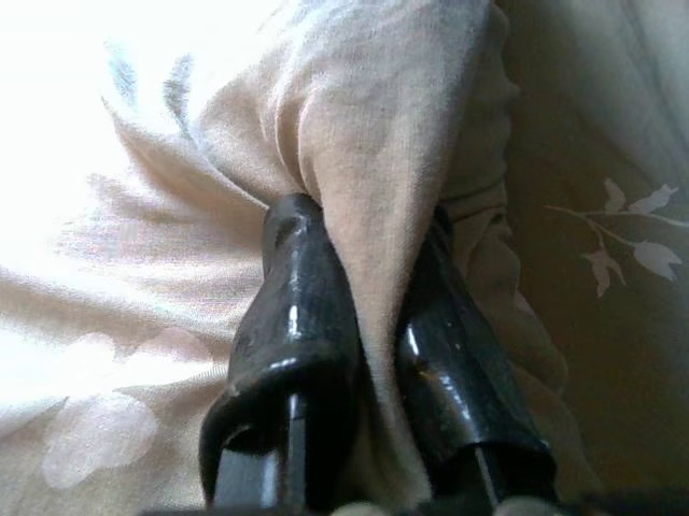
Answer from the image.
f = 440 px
Estimate the distance from the camera to the surface at (x=405, y=289). Give it in cm. Format: JSON

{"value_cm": 5.7}

Estimate the distance from the camera to the surface at (x=433, y=102). Give it in cm. Format: JSON

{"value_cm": 6.4}

Estimate the distance from the camera to the surface at (x=237, y=169). Give it in cm. Format: JSON

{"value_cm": 9.3}

Estimate the distance from the camera to the surface at (x=136, y=281). Give it in cm. Format: JSON

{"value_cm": 9.9}

Estimate the distance from the camera to the surface at (x=227, y=183). Give it in cm. Format: JSON

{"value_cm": 9.4}

Estimate the distance from the camera to the surface at (x=413, y=195). Give it in cm. Format: JSON

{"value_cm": 6.0}

